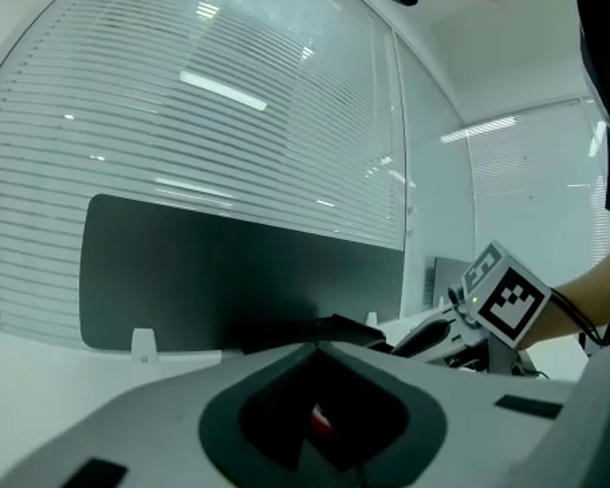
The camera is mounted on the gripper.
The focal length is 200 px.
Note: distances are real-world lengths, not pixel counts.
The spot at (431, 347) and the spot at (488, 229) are 1798 mm apart.
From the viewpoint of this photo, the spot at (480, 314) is 139 mm away.
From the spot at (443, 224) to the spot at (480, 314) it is 1023 mm.
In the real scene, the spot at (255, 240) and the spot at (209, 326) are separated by 170 mm, point to point.
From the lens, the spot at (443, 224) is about 955 mm away.
